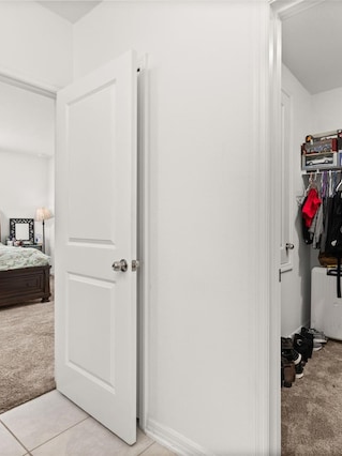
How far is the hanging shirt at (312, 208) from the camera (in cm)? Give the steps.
Opposite edges: (317, 190), (304, 225)
True size parallel to the image plane ~ 36.1 cm
Apparent size = sqrt((317 - 304)**2 + (225 - 190)**2) = 37 px
Focal length ~ 310 px
Distance = focal length * true size / apparent size = 310 * 36.1 / 37 = 302.5 cm
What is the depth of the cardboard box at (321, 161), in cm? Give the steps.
Opposite edges: (301, 163), (337, 160)
True size parallel to the image plane ~ 35.5 cm
Apparent size = sqrt((337 - 301)**2 + (163 - 160)**2) = 36 px
Distance = focal length * true size / apparent size = 310 * 35.5 / 36 = 305.7 cm
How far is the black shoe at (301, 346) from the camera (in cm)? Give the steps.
Opposite edges: (304, 335), (304, 362)
True size parallel to the image plane ~ 22.4 cm
Apparent size = 362 - 335 = 27 px
Distance = focal length * true size / apparent size = 310 * 22.4 / 27 = 257.2 cm
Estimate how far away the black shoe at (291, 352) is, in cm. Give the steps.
Opposite edges: (281, 337), (297, 364)
True size parallel to the image plane ~ 23.0 cm
Apparent size = sqrt((297 - 281)**2 + (364 - 337)**2) = 31 px
Distance = focal length * true size / apparent size = 310 * 23.0 / 31 = 230.0 cm
